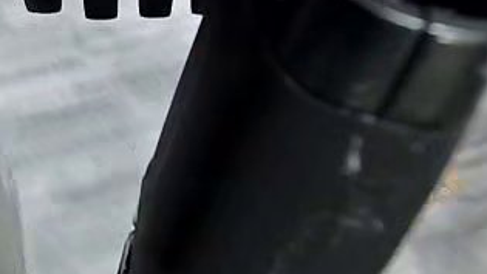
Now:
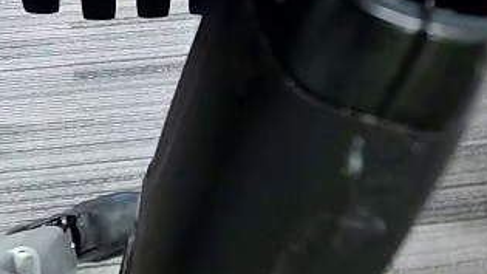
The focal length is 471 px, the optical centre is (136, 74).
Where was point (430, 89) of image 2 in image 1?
on the gripper
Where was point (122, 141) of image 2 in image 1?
hidden
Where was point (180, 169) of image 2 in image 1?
on the gripper
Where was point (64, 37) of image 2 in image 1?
out of view
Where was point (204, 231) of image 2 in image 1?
on the gripper
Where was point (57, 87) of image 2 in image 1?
out of view
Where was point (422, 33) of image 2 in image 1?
on the gripper
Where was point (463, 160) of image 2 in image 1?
out of view
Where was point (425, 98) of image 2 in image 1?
on the gripper
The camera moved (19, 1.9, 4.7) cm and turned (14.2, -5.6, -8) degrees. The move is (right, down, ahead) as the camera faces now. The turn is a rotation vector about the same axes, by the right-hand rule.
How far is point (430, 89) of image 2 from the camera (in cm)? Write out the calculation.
Match in image 1: it moves with the camera, so can't triangulate
Depth by eye ≈ 4.7 cm
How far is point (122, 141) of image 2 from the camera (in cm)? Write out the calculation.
Match in image 1: hidden, so can't triangulate
Depth by eye ≈ 59.5 cm
